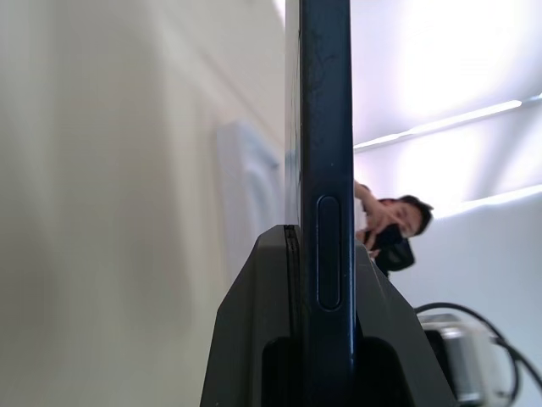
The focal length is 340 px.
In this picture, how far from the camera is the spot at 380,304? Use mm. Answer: Approximately 68 mm.
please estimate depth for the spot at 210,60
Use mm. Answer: Approximately 294 mm.
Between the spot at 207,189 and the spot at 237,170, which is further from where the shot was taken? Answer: The spot at 237,170.
